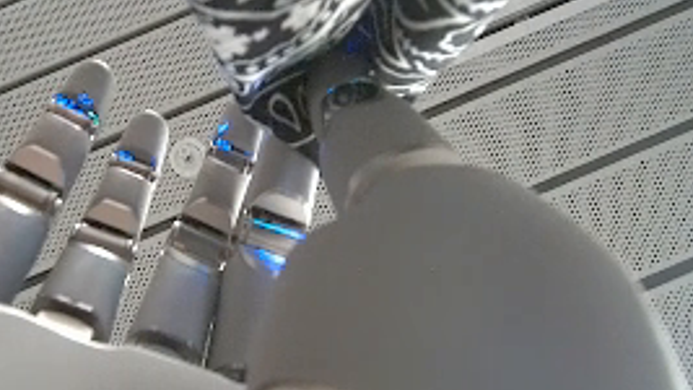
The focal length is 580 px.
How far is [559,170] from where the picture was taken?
1.132 metres

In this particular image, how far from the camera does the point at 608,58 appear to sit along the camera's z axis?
1210mm

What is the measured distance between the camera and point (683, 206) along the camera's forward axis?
44.78 inches

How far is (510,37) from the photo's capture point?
1209 millimetres

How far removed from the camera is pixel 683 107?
3.903 ft

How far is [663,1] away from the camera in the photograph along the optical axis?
4.107 ft
